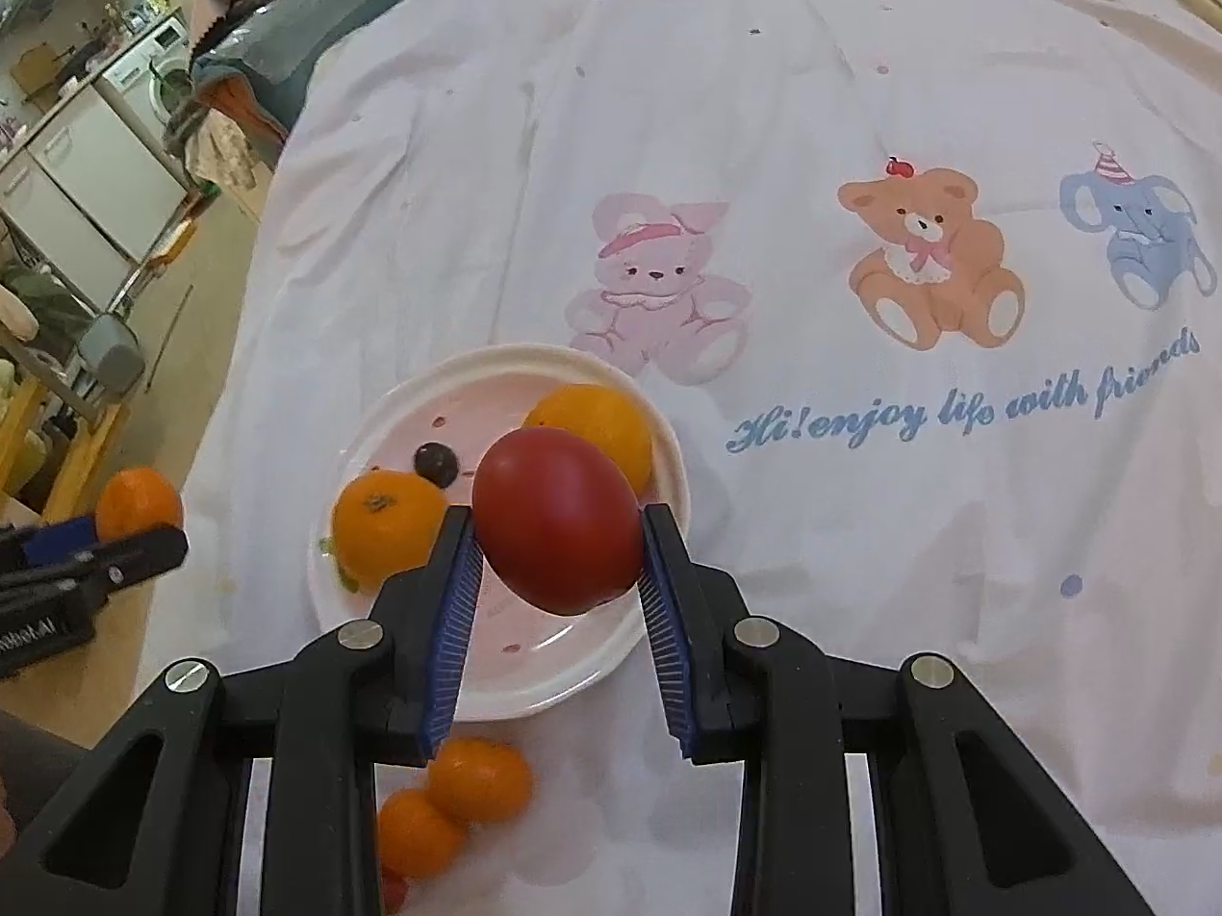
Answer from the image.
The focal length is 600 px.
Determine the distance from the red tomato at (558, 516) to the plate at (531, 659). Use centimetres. 17.5 centimetres.
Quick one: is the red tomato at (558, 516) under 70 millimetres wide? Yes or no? Yes.
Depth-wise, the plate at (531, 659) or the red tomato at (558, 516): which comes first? The red tomato.
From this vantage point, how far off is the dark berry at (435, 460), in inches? 12.4 inches.
